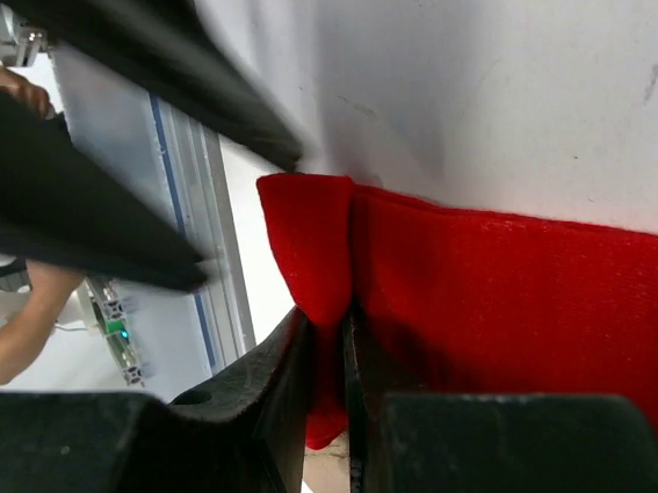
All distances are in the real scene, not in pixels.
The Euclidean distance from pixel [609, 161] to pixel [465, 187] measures 3 cm.
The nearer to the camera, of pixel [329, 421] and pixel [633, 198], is pixel [633, 198].
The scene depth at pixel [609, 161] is 8 cm.
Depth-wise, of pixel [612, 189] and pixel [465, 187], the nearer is pixel [612, 189].
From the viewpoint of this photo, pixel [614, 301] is 8 cm away.
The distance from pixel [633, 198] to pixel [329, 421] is 10 cm.
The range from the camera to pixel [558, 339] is 9 cm.
